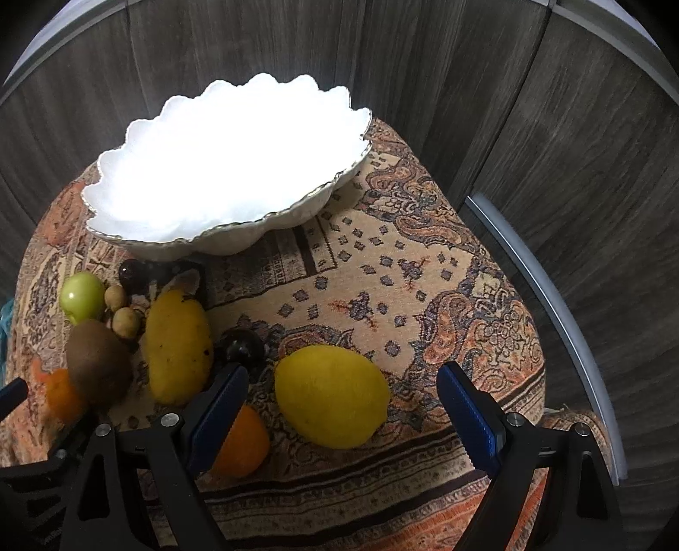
The lemon located at 332,396 appears at a camera distance of 114 mm.
Pixel 447,304 is at a depth of 193 mm.
The vector from the paisley cloth located at 425,295 to pixel 447,304 has a length of 19 mm.
Measured in 3D, the distance from the white scalloped bowl located at 235,165 to the lemon located at 332,396 is 252 mm.
From the viewpoint of this photo, pixel 453,269 is 211 mm away.
Between pixel 453,269 and pixel 335,332, the distance is 113 mm.
The camera sees the paisley cloth located at 425,295 at a depth of 196 mm.
The depth at the white scalloped bowl located at 235,165 is 257 mm.
